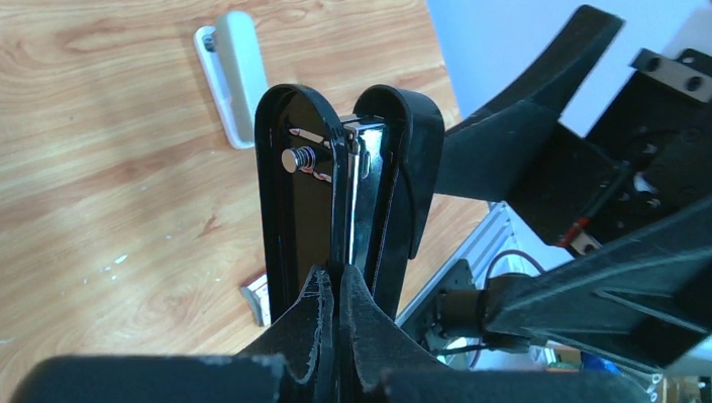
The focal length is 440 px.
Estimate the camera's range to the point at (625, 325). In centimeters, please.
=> around 16.4 cm
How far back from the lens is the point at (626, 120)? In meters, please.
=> around 0.205 m
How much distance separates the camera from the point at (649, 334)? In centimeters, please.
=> around 16.5 cm
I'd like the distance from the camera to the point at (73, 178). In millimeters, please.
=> around 282 mm
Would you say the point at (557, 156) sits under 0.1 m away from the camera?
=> no
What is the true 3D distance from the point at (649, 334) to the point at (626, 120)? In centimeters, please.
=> around 9.7 cm
